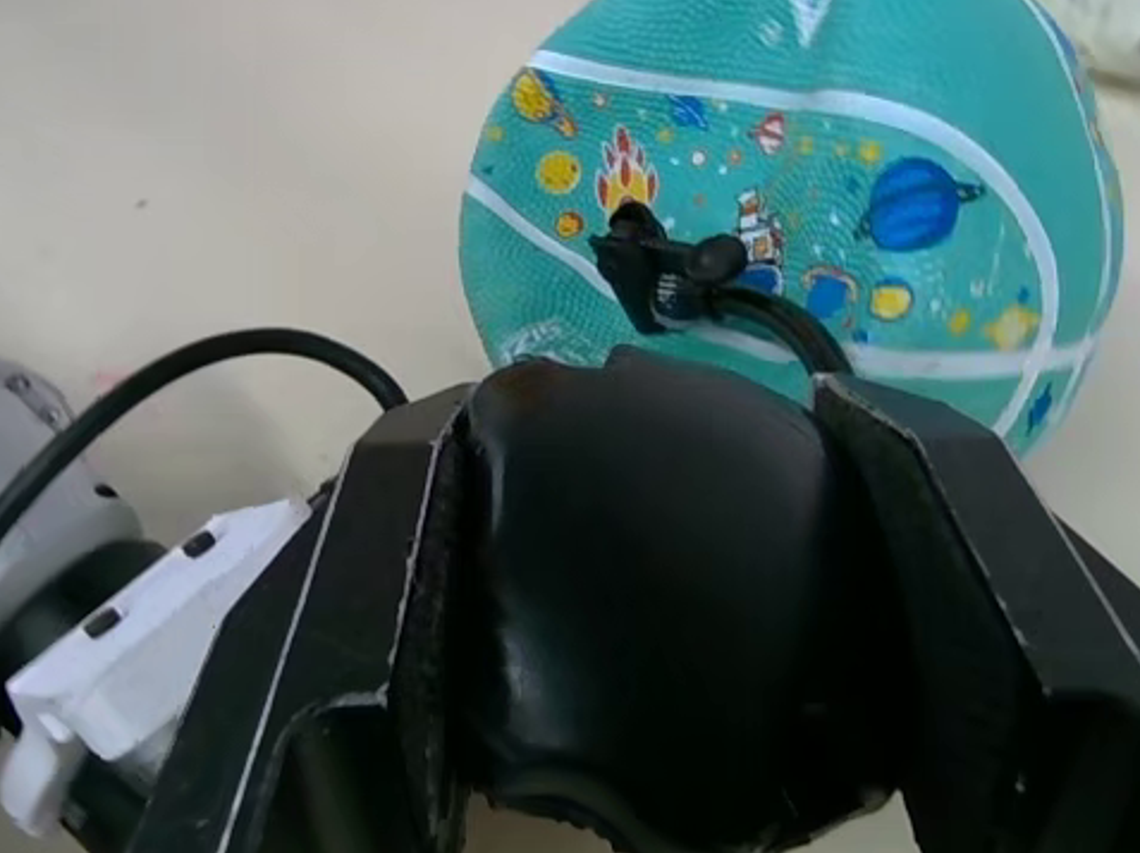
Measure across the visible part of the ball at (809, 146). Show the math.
Physical size ~ 16.3 cm
Edges: (503, 95), (1118, 199)
Size in the image = sqrt((1118 - 503)**2 + (199 - 95)**2) = 624 px
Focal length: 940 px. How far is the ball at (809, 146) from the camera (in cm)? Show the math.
Distance = focal length * physical size / size in the image = 940 * 16.3 / 624 = 24.6 cm
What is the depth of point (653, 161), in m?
0.26
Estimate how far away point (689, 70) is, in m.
0.25
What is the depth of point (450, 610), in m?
0.07
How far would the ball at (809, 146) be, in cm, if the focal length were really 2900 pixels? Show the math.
Distance = focal length * physical size / size in the image = 2900 * 16.3 / 624 = 75.8 cm
